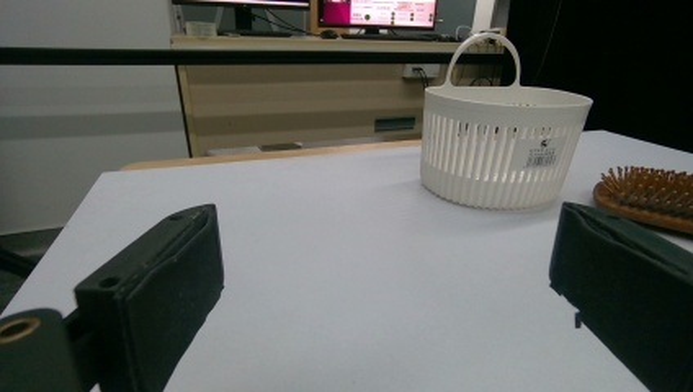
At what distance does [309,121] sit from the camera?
154.1cm

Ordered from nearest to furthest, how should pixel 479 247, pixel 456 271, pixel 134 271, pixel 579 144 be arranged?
pixel 134 271 < pixel 456 271 < pixel 479 247 < pixel 579 144

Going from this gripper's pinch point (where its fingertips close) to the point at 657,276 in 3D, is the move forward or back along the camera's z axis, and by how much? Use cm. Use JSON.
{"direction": "back", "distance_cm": 4.8}

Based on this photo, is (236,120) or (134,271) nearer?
(134,271)

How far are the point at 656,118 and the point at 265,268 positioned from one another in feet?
5.132

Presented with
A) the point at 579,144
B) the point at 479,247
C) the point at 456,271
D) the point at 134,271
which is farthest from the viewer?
the point at 579,144

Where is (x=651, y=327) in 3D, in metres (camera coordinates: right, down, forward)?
(0.058, 0.025, 0.067)

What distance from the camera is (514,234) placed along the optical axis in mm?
304

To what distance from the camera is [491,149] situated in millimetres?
314

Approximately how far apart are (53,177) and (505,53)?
174.6 cm

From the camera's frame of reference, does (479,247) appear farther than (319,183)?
No

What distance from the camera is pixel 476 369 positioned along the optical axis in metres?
0.178

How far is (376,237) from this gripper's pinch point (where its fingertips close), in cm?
18.3

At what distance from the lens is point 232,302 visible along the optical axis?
0.218m

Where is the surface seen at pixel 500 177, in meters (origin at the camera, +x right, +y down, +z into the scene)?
(0.140, -0.017, 0.323)

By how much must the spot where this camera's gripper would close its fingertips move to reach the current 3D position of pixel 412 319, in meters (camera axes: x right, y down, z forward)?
(0.029, 0.066, 0.096)

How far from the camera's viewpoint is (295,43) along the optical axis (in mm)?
1356

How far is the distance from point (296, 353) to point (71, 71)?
140.4 cm

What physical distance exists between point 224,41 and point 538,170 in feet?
4.075

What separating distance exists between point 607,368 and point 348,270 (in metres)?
0.155

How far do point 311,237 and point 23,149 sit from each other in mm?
1415

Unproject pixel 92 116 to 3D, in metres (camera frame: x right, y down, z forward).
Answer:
(-0.889, -0.276, 1.226)

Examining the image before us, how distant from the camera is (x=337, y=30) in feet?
5.691

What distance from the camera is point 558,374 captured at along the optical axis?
0.177 m

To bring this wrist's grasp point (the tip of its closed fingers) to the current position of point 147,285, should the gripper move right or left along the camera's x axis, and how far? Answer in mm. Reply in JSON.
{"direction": "left", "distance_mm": 44}

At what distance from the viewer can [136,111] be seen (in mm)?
1265

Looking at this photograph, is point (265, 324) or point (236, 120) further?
point (236, 120)
